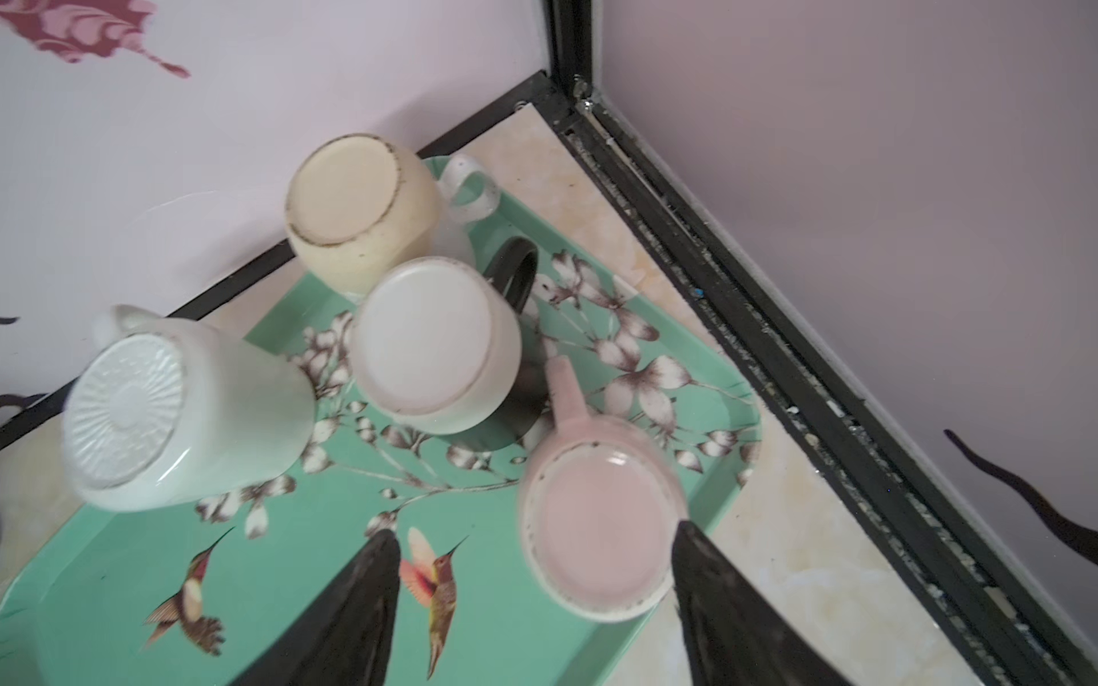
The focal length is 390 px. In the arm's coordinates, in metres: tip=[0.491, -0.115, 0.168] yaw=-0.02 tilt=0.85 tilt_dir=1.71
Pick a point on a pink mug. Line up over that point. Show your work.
Pink mug: pixel (600, 522)
Going straight down, the gripper lands at: (552, 526)
Offset right in the picture ≈ 0.016 m
Offset up in the picture ≈ 0.001 m
Picture right, in the arm's axes = (cos(yaw), sin(yaw)) = (cos(-0.02), sin(-0.02)) = (1.000, -0.020)
Picture up, in the arm's axes = (-sin(yaw), cos(yaw)) = (0.020, 1.000)
Move = offset right × picture right + offset up × picture up = 0.016 × (1.000, -0.020) + 0.001 × (0.020, 1.000) = (0.016, 0.001) m
Target = tip + move = (0.491, -0.115) + (0.016, 0.001) = (0.507, -0.114) m
Distance to move = √(0.016² + 0.001²) = 0.016 m
Lined up to begin with (within 0.02 m)? 0.016 < 0.02, so yes
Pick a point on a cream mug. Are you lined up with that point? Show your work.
Cream mug: pixel (362, 202)
Going straight down, the gripper lands at: (552, 526)
Offset right in the picture ≈ -0.095 m
Offset up in the picture ≈ 0.141 m
Picture right, in the arm's axes = (cos(yaw), sin(yaw)) = (cos(-0.02), sin(-0.02)) = (1.000, -0.020)
Picture up, in the arm's axes = (-sin(yaw), cos(yaw)) = (0.020, 1.000)
Move = offset right × picture right + offset up × picture up = -0.095 × (1.000, -0.020) + 0.141 × (0.020, 1.000) = (-0.092, 0.143) m
Target = tip + move = (0.491, -0.115) + (-0.092, 0.143) = (0.399, 0.028) m
Distance to move = √((-0.092)² + 0.143²) = 0.170 m
Lined up (within 0.02 m)? 0.170 ≥ 0.02, so no
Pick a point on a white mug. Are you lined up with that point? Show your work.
White mug: pixel (178, 416)
Going straight down, the gripper lands at: (552, 526)
Offset right in the picture ≈ -0.182 m
Offset up in the picture ≈ 0.043 m
Picture right, in the arm's axes = (cos(yaw), sin(yaw)) = (cos(-0.02), sin(-0.02)) = (1.000, -0.020)
Picture up, in the arm's axes = (-sin(yaw), cos(yaw)) = (0.020, 1.000)
Move = offset right × picture right + offset up × picture up = -0.182 × (1.000, -0.020) + 0.043 × (0.020, 1.000) = (-0.181, 0.047) m
Target = tip + move = (0.491, -0.115) + (-0.181, 0.047) = (0.310, -0.068) m
Distance to move = √((-0.181)² + 0.047²) = 0.187 m
Lined up (within 0.02 m)? 0.187 ≥ 0.02, so no
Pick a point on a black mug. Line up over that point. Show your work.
Black mug: pixel (434, 345)
Going straight down, the gripper lands at: (552, 526)
Offset right in the picture ≈ -0.048 m
Offset up in the picture ≈ 0.064 m
Picture right, in the arm's axes = (cos(yaw), sin(yaw)) = (cos(-0.02), sin(-0.02)) = (1.000, -0.020)
Picture up, in the arm's axes = (-sin(yaw), cos(yaw)) = (0.020, 1.000)
Move = offset right × picture right + offset up × picture up = -0.048 × (1.000, -0.020) + 0.064 × (0.020, 1.000) = (-0.047, 0.065) m
Target = tip + move = (0.491, -0.115) + (-0.047, 0.065) = (0.444, -0.050) m
Distance to move = √((-0.047)² + 0.065²) = 0.080 m
Lined up to begin with (within 0.02 m)? 0.080 ≥ 0.02, so no
